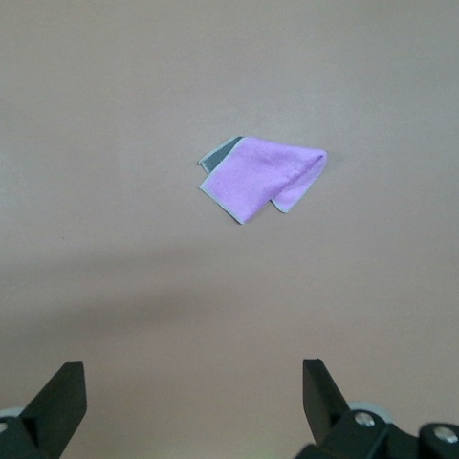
Input: What's the camera's distance to the towel near [260, 178], in inches? Just the number.
Output: 24.8
Input: Any idea how wide the towel near [260, 178] is, in inches? Just the number.
Output: 6.8
